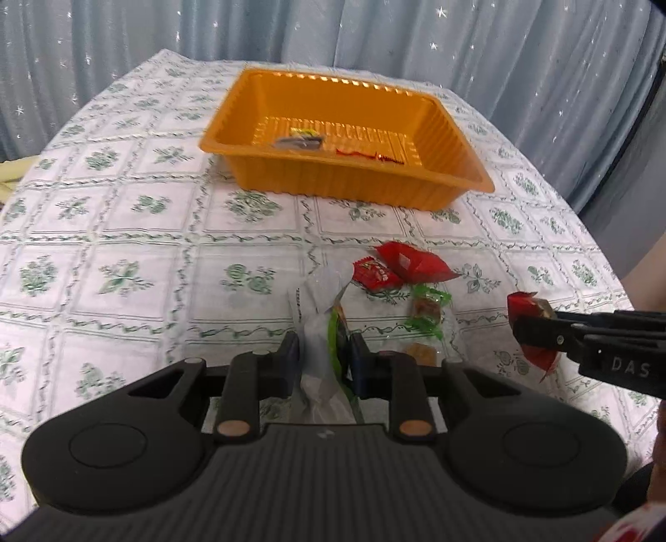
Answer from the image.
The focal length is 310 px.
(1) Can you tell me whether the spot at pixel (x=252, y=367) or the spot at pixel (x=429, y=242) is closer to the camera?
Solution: spot at pixel (x=252, y=367)
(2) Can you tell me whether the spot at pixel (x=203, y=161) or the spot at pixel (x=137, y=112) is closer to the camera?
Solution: spot at pixel (x=203, y=161)
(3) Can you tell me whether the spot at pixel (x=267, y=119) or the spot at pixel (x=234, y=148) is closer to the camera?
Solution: spot at pixel (x=234, y=148)
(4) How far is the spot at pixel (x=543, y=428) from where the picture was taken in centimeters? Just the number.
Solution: 5.0
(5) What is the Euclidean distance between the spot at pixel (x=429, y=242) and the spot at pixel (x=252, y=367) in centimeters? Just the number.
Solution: 23.7
